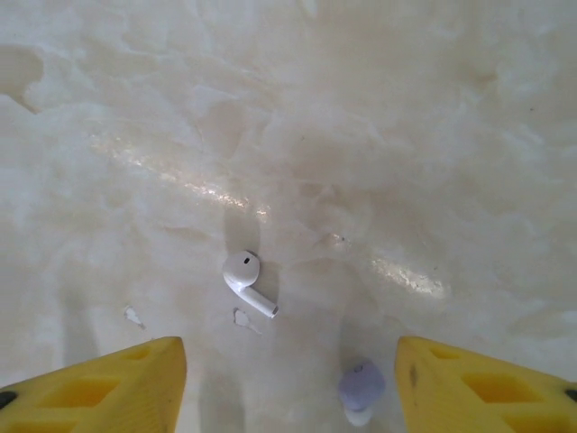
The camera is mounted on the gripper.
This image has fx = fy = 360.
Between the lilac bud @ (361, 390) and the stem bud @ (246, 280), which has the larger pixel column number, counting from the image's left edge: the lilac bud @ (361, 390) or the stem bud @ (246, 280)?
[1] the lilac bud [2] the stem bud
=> [1]
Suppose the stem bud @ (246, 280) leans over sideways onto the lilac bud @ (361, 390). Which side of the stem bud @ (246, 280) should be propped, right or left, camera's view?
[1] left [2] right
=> [2]
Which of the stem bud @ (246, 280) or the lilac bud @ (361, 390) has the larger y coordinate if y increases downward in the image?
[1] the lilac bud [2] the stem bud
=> [1]
